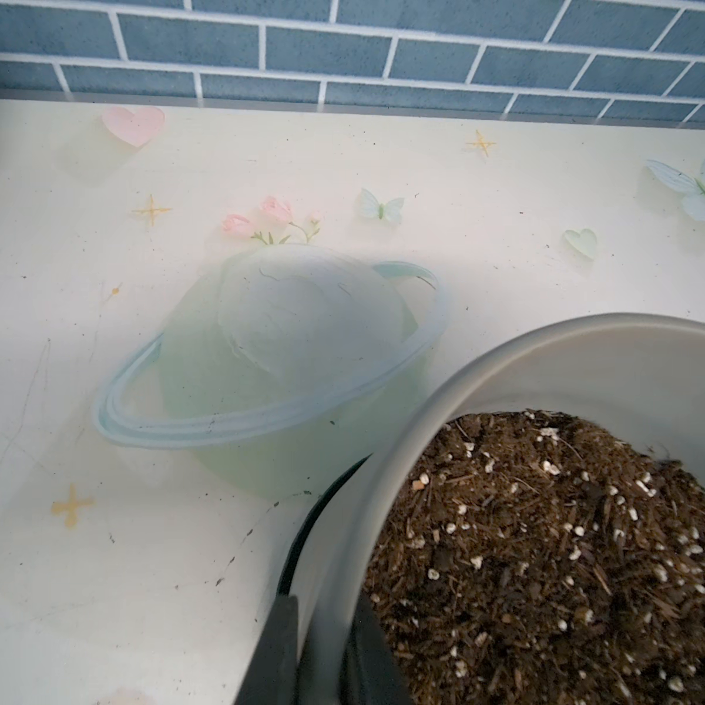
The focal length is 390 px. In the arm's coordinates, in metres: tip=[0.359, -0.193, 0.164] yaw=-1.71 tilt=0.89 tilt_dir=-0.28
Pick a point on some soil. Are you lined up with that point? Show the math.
Soil: pixel (558, 581)
Where the gripper would land if lowered straight down: (277, 577)
Offset right in the picture: about 0.099 m
Offset up in the picture: about 0.002 m
Picture right, in the arm's axes = (cos(yaw), sin(yaw)) = (cos(-1.71), sin(-1.71)) = (-0.139, -0.990)
Picture up, in the arm's axes = (-sin(yaw), cos(yaw)) = (0.990, -0.139)
Move = offset right * picture right + offset up * picture up = 0.099 * (-0.139, -0.990) + 0.002 * (0.990, -0.139) = (-0.012, -0.098) m
Target = tip + move = (0.359, -0.193) + (-0.012, -0.098) = (0.347, -0.291) m
Distance to move = sqrt((-0.012)^2 + (-0.098)^2) = 0.099 m
Lined up (within 0.02 m)? 0.099 >= 0.02, so no
